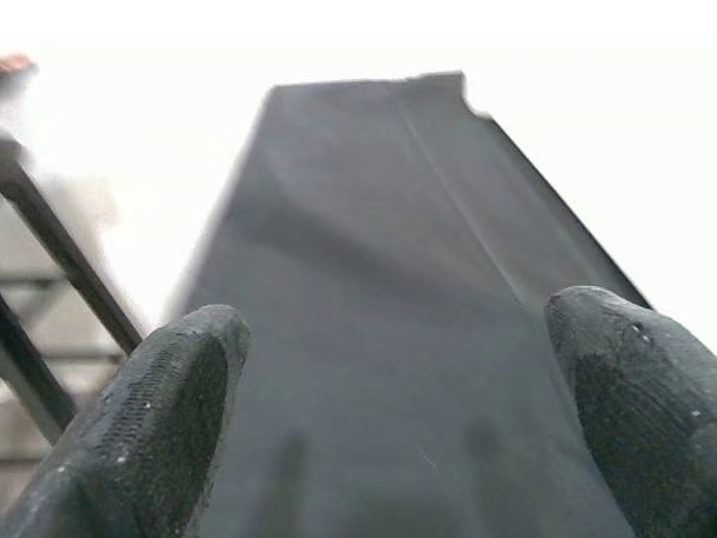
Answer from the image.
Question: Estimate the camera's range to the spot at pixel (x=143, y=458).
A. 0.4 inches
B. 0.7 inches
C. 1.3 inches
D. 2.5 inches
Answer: D.

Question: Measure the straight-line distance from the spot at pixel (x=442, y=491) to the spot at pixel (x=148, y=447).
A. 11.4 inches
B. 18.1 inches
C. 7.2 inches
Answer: C.

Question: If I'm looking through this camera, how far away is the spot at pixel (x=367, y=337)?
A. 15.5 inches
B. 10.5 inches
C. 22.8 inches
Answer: B.

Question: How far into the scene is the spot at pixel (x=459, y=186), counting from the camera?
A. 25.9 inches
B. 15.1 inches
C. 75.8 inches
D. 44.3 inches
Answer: B.

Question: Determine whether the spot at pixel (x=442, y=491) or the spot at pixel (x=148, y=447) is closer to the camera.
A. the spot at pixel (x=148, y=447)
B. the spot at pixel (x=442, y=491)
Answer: A.

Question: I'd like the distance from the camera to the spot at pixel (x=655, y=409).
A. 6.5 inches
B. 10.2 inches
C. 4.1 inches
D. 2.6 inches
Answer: D.

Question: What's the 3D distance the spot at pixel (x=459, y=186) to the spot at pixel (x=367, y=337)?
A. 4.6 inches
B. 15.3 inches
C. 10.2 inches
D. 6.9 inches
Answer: D.

